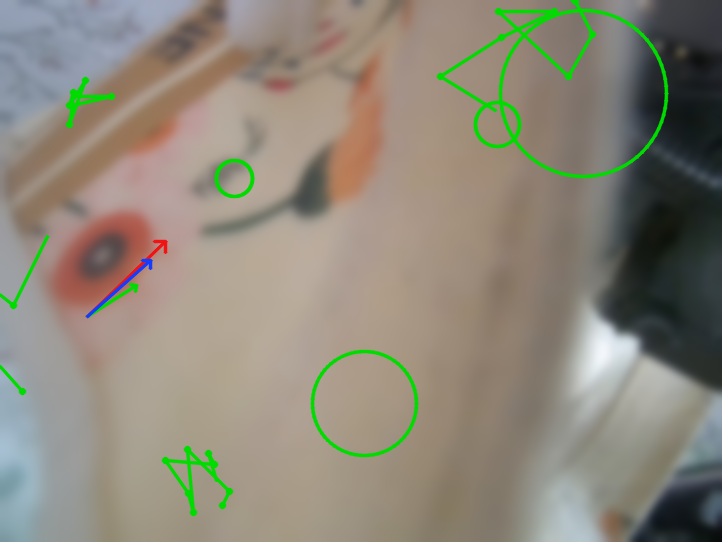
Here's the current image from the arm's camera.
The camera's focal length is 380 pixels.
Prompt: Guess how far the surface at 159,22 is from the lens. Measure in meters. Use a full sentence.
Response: The estimated depth of the surface at 159,22 from the camera is 0.275 metres.

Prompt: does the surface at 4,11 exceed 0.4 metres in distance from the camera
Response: No

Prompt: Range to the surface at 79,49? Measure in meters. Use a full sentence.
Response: The distance between the lens and the surface at 79,49 is 0.253 metres.

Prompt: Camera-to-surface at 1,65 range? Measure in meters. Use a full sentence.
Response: The distance between the camera and the surface at 1,65 comes out to 0.234 metres.

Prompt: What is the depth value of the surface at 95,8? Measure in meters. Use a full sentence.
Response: The camera sees the surface at 95,8 at a depth of 0.259 metres.

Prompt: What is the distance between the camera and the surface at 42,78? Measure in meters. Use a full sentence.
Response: In camera coordinates, the surface at 42,78 has a depth of 0.243 metres.

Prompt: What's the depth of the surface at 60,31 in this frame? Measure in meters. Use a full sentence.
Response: The depth of the surface at 60,31 is 0.249 metres.

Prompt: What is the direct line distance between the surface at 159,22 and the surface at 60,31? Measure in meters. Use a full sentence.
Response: The surface at 159,22 and the surface at 60,31 are 0.068 metres apart.

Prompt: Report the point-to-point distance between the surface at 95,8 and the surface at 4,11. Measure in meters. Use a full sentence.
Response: A straight line from the surface at 95,8 to the surface at 4,11 would be 0.058 metres long.

